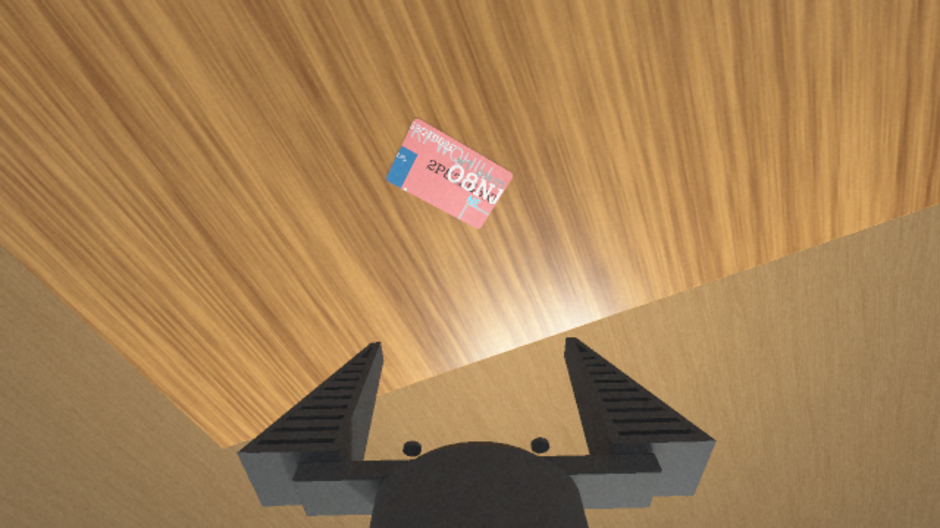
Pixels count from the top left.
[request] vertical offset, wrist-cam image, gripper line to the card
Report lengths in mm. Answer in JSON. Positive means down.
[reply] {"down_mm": -26}
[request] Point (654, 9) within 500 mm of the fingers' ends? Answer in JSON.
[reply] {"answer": true}
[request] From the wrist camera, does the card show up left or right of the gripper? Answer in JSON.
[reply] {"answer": "left"}
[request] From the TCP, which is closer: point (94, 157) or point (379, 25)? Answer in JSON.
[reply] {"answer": "point (379, 25)"}
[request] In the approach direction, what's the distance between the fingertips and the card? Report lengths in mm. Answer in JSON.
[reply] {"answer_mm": 173}
